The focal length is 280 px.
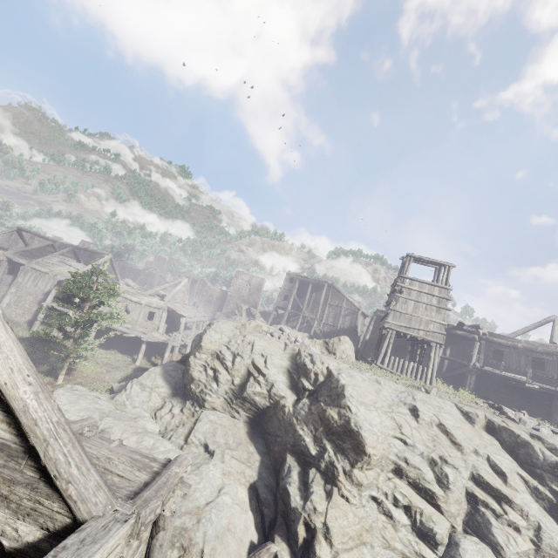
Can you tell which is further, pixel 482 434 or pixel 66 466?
pixel 482 434

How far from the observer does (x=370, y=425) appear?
989 cm

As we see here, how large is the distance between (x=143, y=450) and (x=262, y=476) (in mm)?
4723

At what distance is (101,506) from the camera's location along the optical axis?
3449 mm

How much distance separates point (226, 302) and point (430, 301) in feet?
133

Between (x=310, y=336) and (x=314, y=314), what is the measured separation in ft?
61.3

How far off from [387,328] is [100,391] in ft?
59.8

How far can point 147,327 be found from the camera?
27.3 meters

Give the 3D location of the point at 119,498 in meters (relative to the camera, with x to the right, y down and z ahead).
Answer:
(-2.13, 2.91, 3.71)

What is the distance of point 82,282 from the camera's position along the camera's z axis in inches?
662

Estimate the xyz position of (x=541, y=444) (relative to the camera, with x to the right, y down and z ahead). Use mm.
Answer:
(10806, 6792, 11469)

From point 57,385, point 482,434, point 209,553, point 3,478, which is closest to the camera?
point 3,478

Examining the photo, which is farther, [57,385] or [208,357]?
[57,385]

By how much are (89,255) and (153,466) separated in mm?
47187

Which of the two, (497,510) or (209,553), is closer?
(209,553)

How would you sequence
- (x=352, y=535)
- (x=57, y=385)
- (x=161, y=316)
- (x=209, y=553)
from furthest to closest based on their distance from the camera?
(x=161, y=316)
(x=57, y=385)
(x=352, y=535)
(x=209, y=553)

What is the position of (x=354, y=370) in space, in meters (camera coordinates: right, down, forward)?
(3.63, 4.38, 13.42)

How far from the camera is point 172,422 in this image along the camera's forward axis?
12797 millimetres

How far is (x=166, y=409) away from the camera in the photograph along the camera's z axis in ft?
44.0

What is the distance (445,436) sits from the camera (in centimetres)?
1074

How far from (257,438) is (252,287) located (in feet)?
139

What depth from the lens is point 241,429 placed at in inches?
490

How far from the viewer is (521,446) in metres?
11.5
